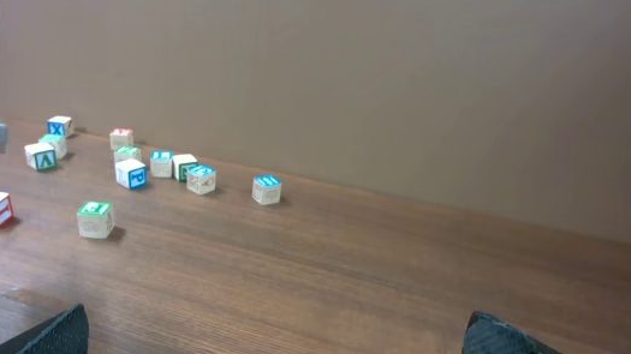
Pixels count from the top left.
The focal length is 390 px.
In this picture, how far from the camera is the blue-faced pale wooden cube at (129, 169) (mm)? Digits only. 539
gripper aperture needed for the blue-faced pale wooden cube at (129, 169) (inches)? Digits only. 1.5
